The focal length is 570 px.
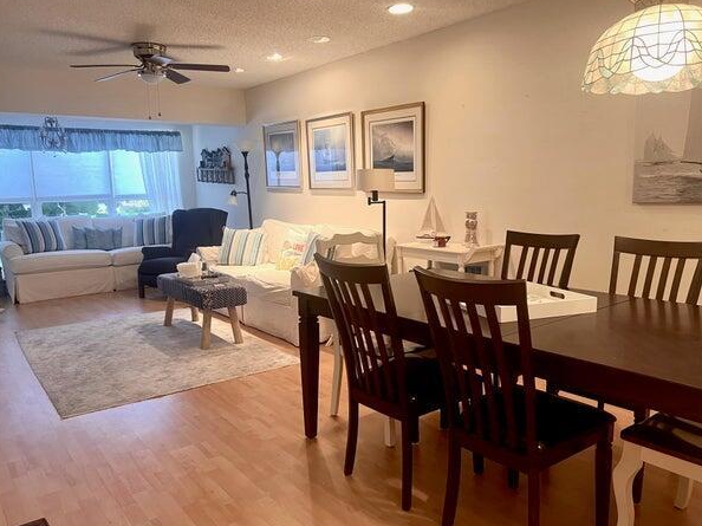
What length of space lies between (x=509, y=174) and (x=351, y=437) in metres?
2.38

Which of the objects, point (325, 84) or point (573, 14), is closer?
point (573, 14)

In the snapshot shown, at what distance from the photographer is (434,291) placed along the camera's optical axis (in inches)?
70.9

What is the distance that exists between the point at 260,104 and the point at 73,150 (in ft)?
8.54

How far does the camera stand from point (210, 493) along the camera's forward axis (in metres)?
2.36

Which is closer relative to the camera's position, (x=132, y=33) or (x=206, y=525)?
(x=206, y=525)

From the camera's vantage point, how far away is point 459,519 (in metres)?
2.13

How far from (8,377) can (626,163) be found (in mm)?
4218

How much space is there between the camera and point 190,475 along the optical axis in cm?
250

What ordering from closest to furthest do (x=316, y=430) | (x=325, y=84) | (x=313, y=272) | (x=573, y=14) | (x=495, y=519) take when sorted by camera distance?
(x=495, y=519) < (x=316, y=430) < (x=573, y=14) < (x=313, y=272) < (x=325, y=84)

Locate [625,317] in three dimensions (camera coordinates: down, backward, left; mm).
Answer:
(200, -2089, -1011)

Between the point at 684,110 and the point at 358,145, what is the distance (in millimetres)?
2832

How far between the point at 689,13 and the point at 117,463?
9.26 ft

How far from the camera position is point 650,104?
10.4ft

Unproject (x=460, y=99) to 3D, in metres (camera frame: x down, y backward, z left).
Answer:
(-1.23, -4.30, -0.82)

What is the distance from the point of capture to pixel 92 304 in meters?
6.21

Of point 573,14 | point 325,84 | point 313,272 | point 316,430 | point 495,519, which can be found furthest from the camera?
point 325,84

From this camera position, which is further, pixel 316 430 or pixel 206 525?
pixel 316 430

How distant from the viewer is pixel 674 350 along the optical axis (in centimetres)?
170

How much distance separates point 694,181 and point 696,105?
15.4 inches

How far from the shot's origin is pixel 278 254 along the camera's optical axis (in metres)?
5.75

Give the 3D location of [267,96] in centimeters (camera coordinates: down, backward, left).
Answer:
(-190, -651, 95)

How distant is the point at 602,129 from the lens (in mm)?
3443
